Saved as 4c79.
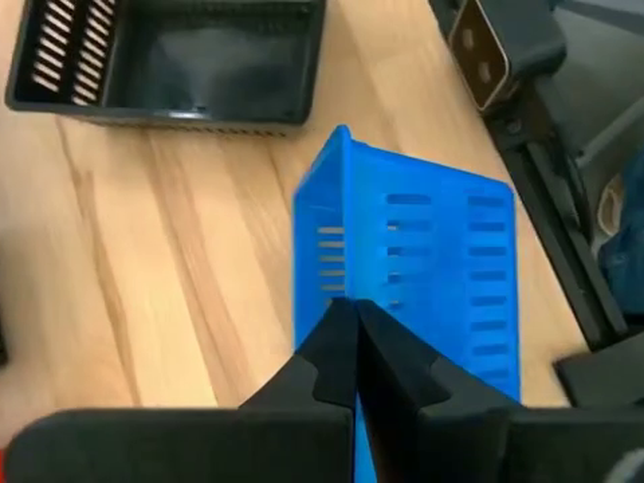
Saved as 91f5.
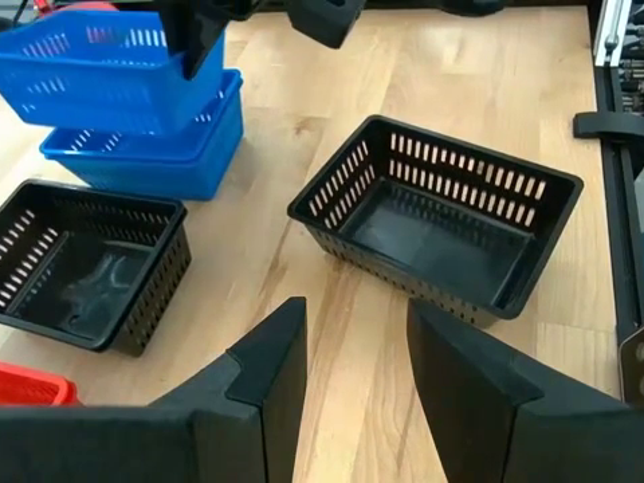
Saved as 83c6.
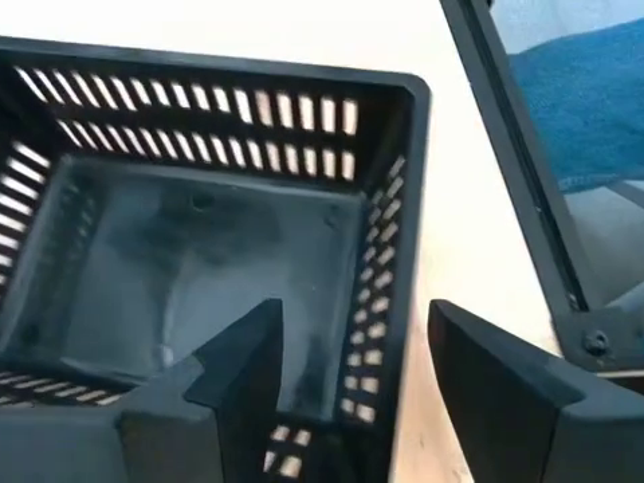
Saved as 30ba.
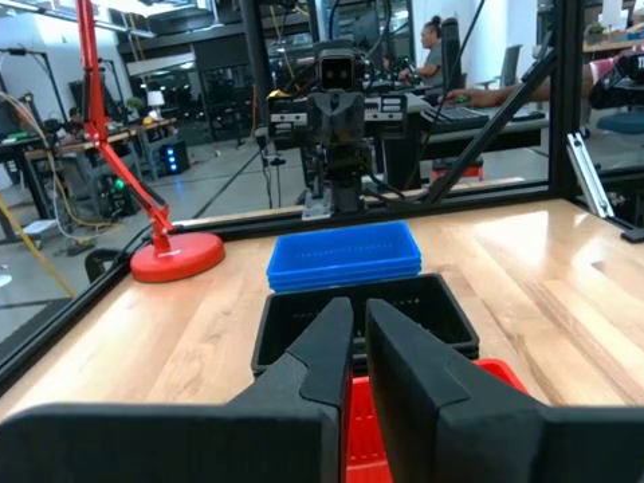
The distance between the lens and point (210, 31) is 4.407 m.
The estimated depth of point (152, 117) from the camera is 4.458 m.
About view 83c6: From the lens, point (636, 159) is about 0.405 m away.
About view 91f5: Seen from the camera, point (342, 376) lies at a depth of 0.275 m.
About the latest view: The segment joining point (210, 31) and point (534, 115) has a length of 4.177 m.
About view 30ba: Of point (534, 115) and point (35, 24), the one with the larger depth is point (35, 24).
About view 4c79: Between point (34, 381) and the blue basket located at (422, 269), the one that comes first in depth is the blue basket located at (422, 269).
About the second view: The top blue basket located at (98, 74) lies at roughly 0.272 m from the camera.
